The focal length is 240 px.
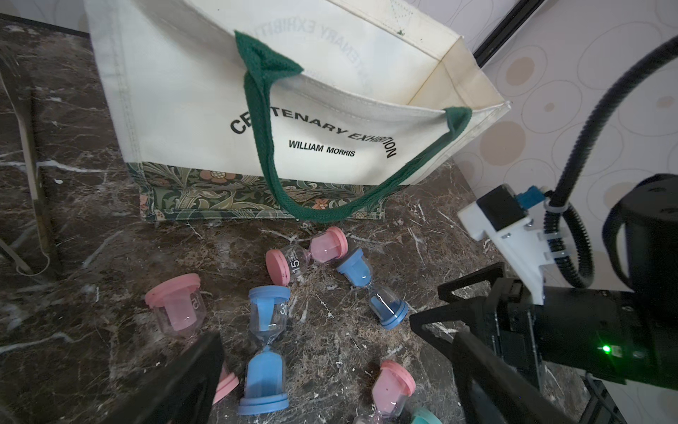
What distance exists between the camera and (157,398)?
0.207ft

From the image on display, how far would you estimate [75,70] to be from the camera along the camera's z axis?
0.971 ft

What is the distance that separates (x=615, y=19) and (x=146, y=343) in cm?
86.1

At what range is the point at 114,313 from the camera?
0.212m

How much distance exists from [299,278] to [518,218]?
236 millimetres

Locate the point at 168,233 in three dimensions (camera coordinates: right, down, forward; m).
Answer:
(-0.183, 0.023, 0.261)

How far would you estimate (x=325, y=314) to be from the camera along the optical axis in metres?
0.298

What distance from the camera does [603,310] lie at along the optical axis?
16.7cm

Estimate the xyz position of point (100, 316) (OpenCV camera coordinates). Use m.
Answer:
(-0.206, 0.086, 0.207)

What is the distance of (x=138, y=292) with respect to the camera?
0.226 metres

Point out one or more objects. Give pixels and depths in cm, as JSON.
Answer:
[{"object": "handle", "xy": [262, 147], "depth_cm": 16.4}]

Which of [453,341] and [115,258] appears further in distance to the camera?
[115,258]

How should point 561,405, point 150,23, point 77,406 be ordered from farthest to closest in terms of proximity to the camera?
point 561,405 > point 77,406 > point 150,23

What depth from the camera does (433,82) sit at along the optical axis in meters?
0.314

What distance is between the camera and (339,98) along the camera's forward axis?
165 mm

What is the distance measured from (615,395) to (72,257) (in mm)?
921

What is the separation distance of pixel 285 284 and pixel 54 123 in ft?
0.987

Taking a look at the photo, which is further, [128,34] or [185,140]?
[185,140]
